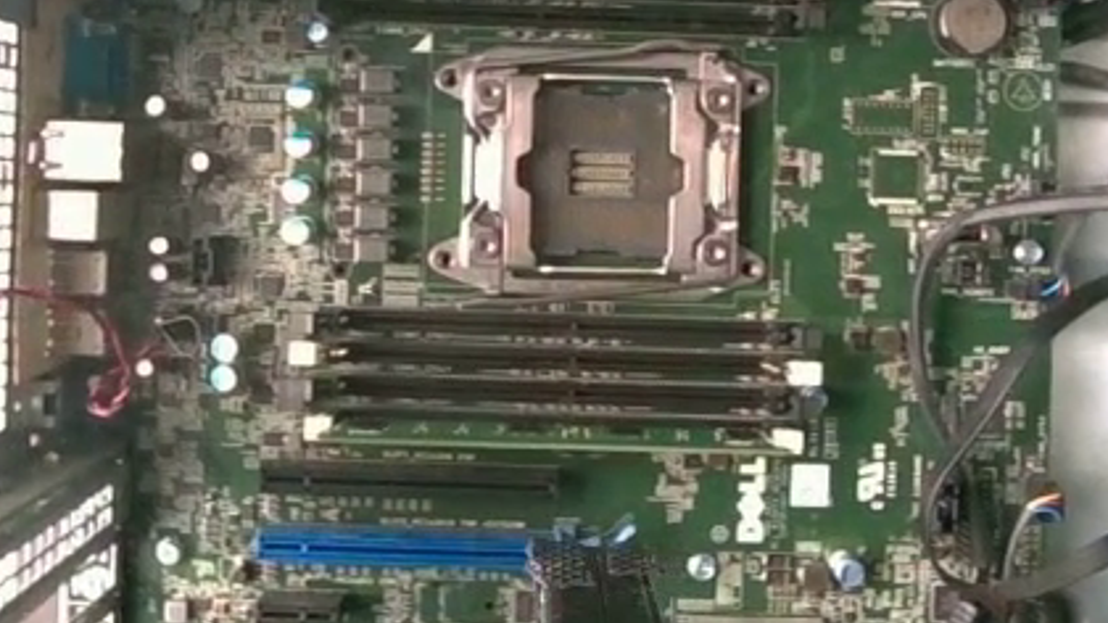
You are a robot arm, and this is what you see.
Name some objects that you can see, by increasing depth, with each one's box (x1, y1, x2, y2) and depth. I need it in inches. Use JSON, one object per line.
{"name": "blue PCIe slot", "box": [253, 523, 530, 573], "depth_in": 12.4}
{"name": "black PCIe slot", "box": [261, 459, 562, 496], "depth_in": 12.4}
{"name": "black PCIe slot", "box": [317, 306, 810, 351], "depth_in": 12.6}
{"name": "black PCIe slot", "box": [319, 372, 791, 414], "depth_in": 12.7}
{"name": "black PCIe slot", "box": [327, 335, 768, 377], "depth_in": 12.7}

